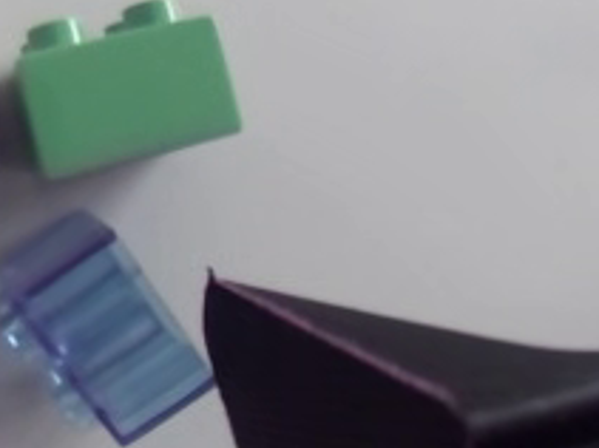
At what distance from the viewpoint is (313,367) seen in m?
0.075

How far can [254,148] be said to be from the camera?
134 millimetres

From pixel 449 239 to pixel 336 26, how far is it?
0.198 ft

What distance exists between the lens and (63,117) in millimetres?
86

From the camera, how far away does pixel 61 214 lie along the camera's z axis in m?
0.116

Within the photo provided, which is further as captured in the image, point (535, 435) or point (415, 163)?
point (415, 163)

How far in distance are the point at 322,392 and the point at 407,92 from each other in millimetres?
95

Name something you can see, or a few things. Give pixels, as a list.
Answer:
- translucent blue brick (100, 324)

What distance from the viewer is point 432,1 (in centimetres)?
15.3

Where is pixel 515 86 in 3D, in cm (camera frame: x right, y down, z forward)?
(6.1, -3.4, 16.9)

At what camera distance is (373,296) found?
153 mm

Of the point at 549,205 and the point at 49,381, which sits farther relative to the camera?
the point at 549,205

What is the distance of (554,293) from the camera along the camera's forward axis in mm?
187

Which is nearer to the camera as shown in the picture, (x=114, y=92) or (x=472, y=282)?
(x=114, y=92)

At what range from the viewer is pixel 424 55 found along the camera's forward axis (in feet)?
0.500

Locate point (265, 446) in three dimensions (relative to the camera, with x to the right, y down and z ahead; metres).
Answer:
(-0.003, 0.031, 0.088)

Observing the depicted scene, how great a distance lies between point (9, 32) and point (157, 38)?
0.038m

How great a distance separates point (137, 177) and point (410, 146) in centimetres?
6.6
